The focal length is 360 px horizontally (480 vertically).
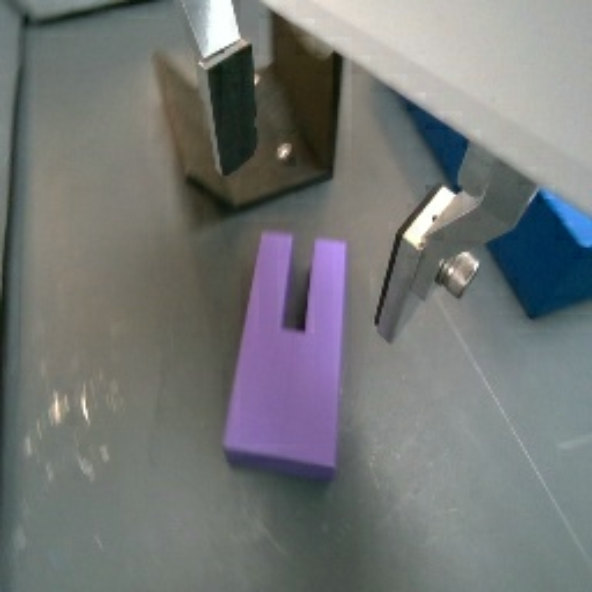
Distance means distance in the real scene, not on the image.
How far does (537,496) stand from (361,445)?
8.5cm

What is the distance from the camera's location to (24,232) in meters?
0.250

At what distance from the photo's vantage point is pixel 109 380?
201mm

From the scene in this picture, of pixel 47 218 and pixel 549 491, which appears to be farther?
pixel 47 218

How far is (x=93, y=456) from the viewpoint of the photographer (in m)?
0.182

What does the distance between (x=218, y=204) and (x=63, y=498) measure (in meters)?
0.162

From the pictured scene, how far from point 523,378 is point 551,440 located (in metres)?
0.027

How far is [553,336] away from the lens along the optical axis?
0.211 metres

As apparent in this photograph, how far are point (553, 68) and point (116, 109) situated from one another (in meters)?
0.336

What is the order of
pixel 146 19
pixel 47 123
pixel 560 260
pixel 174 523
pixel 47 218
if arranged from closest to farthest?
pixel 174 523
pixel 560 260
pixel 47 218
pixel 47 123
pixel 146 19

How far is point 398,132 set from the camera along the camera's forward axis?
295mm

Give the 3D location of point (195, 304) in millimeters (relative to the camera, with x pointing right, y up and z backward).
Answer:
(-58, -4, -223)

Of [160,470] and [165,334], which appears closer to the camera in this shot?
[160,470]

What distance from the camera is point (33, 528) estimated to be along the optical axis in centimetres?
16.8

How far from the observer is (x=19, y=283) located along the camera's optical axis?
0.231m

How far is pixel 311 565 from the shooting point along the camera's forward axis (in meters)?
0.161

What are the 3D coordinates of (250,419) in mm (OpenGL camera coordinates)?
(-18, -44, -170)

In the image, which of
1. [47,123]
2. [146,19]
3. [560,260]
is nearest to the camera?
[560,260]

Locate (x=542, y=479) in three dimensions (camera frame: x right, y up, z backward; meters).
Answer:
(0.124, -0.068, -0.176)

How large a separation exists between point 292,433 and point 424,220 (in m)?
0.094

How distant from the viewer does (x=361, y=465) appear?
180mm

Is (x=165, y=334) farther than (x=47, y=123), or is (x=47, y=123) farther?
(x=47, y=123)

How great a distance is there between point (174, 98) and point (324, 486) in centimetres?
21.9
